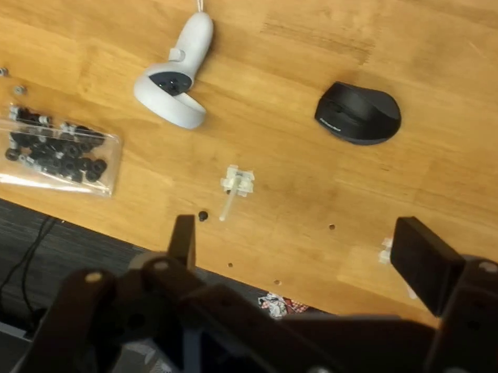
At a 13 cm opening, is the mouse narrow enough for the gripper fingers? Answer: Yes.
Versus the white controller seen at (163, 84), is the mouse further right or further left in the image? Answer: Right.
